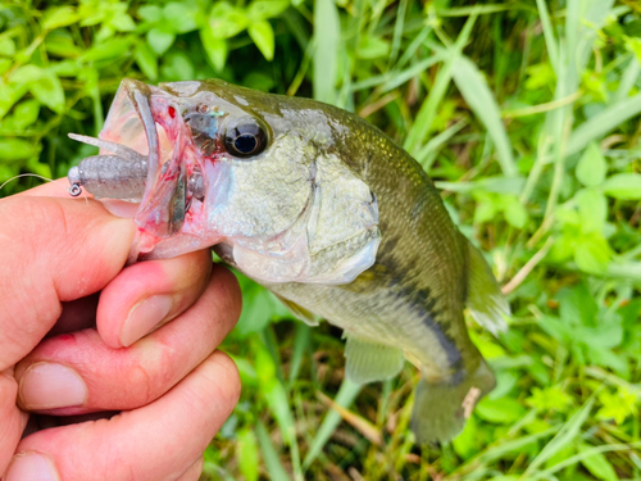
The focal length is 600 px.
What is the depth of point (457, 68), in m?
0.33
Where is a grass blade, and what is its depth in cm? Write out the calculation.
Position in the image: (437, 91)
Edges: (409, 151), (473, 16)
Span in the image = √((473 − 409)² + (151 − 16)²) = 149 px
True span ≈ 8.0 cm
Depth = focal length × true span ÷ span in the image = 600 × 8.0 ÷ 149 = 32.2 cm
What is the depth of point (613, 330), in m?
0.30
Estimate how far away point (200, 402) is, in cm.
20.6
